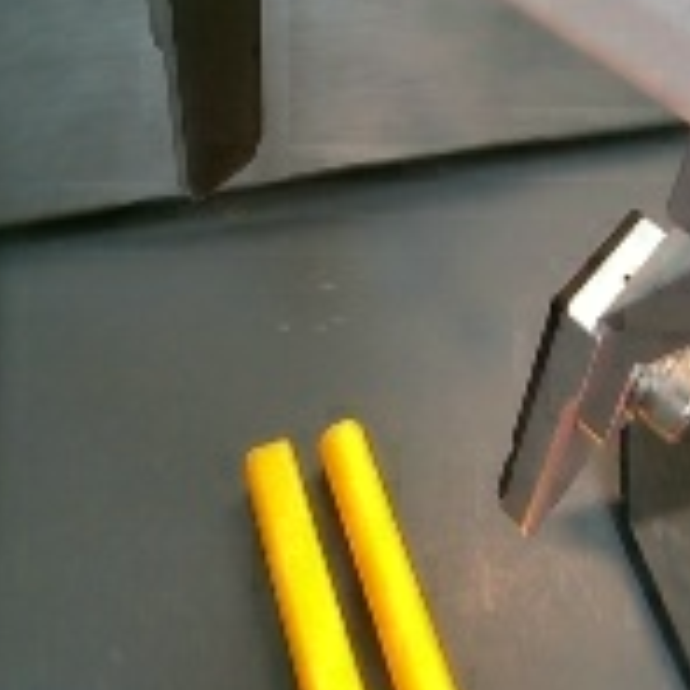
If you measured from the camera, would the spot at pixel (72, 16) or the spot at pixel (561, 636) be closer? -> Between the spot at pixel (72, 16) and the spot at pixel (561, 636), the lens is nearest to the spot at pixel (561, 636).
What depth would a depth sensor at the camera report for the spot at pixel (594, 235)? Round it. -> The camera depth at the spot at pixel (594, 235) is 32 cm.
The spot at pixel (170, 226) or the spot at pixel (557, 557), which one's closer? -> Of the spot at pixel (557, 557) and the spot at pixel (170, 226), the lower depth value goes to the spot at pixel (557, 557).
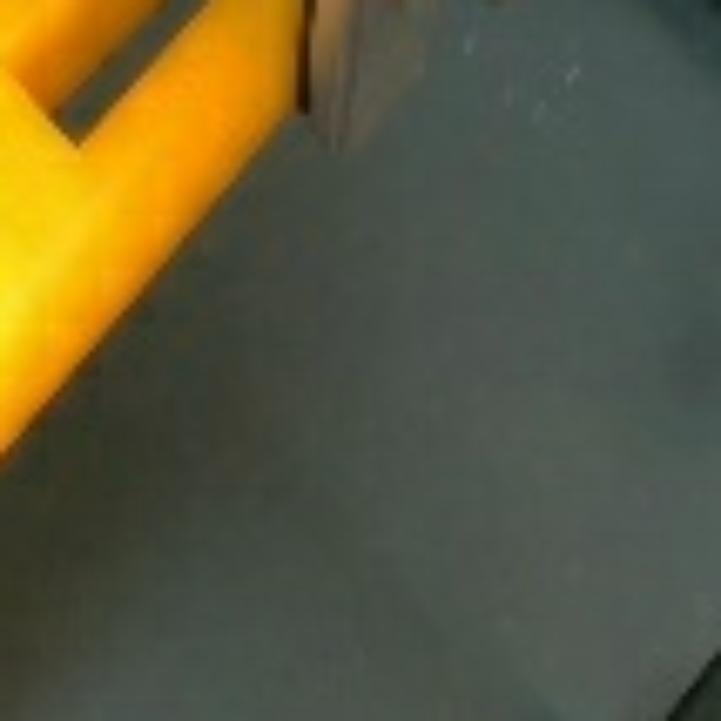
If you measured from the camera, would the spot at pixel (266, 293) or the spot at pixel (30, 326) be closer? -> Between the spot at pixel (266, 293) and the spot at pixel (30, 326), the lens is nearest to the spot at pixel (30, 326).
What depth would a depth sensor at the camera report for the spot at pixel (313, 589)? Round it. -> The camera depth at the spot at pixel (313, 589) is 20 cm.
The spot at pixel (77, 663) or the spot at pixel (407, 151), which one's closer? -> Of the spot at pixel (407, 151) and the spot at pixel (77, 663), the lower depth value goes to the spot at pixel (77, 663).
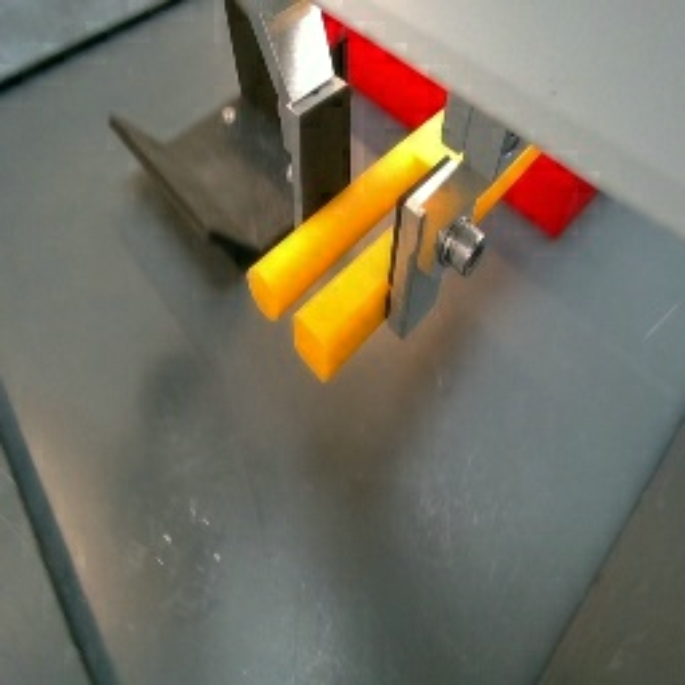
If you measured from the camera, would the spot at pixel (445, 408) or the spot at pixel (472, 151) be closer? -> Between the spot at pixel (445, 408) and the spot at pixel (472, 151), the lens is nearest to the spot at pixel (472, 151).
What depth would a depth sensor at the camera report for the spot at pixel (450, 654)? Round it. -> The camera depth at the spot at pixel (450, 654) is 16 cm.
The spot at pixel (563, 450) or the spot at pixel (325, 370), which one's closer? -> Of the spot at pixel (325, 370) and the spot at pixel (563, 450), the lower depth value goes to the spot at pixel (325, 370).
